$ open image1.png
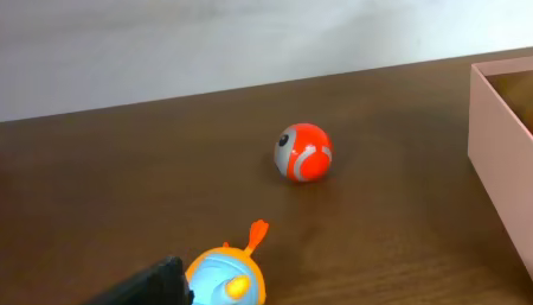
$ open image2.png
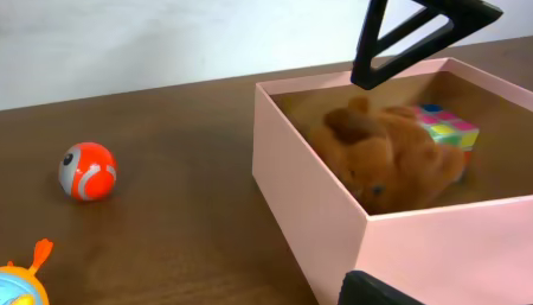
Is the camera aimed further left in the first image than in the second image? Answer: yes
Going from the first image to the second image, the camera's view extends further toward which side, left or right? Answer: right
